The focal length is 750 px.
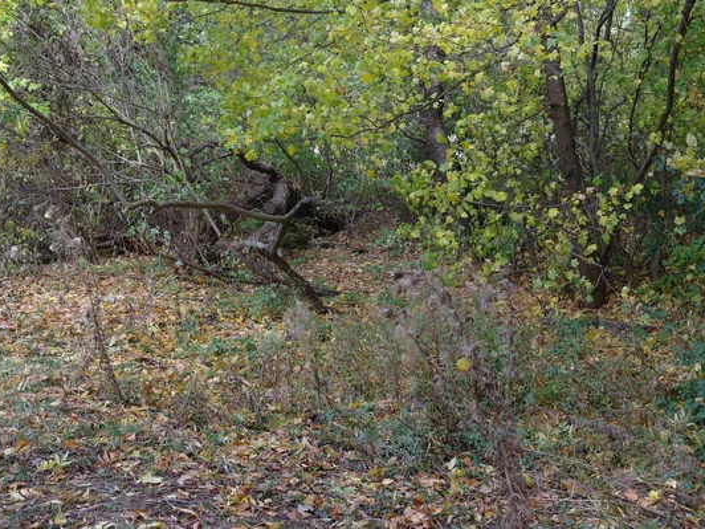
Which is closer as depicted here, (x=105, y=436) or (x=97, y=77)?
(x=105, y=436)

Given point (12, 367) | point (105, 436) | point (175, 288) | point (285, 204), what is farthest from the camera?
point (285, 204)

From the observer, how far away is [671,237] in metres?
9.18

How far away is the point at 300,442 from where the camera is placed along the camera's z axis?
5.21 meters

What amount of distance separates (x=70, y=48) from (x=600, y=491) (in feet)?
31.0

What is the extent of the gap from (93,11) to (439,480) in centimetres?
665

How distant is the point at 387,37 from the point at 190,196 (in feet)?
12.3

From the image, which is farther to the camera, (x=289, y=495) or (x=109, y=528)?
(x=289, y=495)

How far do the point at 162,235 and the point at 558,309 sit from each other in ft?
19.1

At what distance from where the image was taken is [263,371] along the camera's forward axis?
6.42 meters

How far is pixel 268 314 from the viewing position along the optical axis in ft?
30.4

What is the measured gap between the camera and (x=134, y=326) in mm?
8280

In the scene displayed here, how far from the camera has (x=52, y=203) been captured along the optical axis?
38.6 ft

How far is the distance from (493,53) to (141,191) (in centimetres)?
548

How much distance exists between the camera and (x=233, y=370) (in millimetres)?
6260

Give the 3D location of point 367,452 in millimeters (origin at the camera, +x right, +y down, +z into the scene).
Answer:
(99, 1226, 4920)

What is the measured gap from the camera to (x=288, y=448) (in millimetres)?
5069

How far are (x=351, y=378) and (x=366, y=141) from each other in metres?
3.23

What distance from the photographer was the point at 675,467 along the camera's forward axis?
13.9 feet

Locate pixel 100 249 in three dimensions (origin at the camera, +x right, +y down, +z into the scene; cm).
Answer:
(-420, -24, 1250)

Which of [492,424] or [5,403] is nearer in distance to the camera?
[492,424]

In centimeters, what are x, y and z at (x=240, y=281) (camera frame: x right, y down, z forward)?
(-154, 24, 1036)

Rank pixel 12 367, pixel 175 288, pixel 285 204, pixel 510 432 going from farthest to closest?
pixel 285 204 > pixel 175 288 > pixel 12 367 > pixel 510 432
